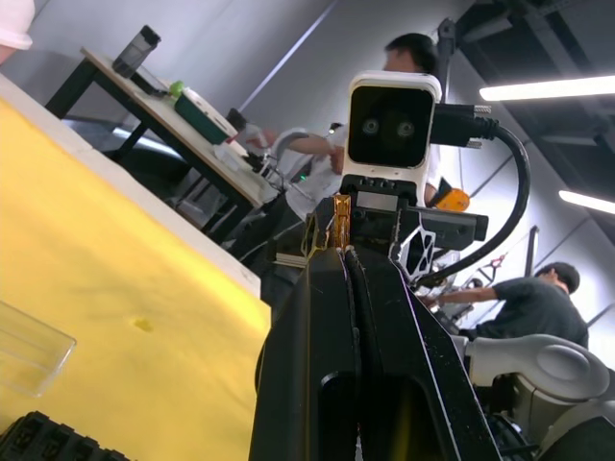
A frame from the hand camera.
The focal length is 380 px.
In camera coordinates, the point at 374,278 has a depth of 7.3 centimeters.
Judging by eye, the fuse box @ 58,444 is 19.6 centimeters from the camera.
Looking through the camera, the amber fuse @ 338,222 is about 11.2 centimeters away.
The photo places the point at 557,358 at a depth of 32.0 centimeters.
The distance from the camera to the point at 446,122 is 19.7 centimeters.
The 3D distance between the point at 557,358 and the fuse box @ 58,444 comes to 36.8 centimeters.
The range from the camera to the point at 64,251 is 38.1 centimeters.
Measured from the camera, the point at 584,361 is 31.2 centimeters away.
